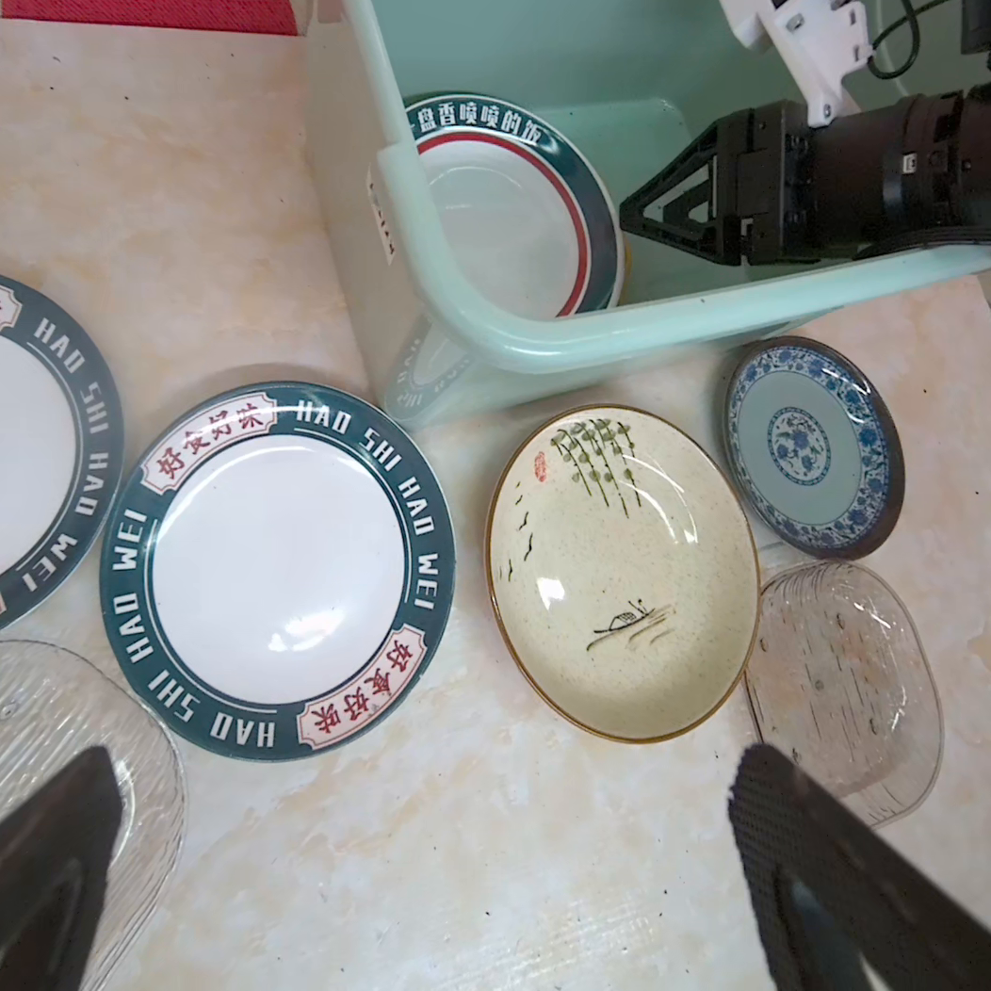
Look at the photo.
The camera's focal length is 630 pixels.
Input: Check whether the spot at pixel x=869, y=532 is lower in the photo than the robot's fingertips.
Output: No.
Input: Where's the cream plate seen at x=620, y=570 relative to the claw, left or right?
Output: Right.
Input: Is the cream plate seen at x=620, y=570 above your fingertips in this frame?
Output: Yes.
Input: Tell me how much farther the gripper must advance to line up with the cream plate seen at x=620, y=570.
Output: Roughly 24.6 cm.
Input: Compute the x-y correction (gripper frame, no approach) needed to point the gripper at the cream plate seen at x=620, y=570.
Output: Right by 12.2 cm and down by 16.8 cm.
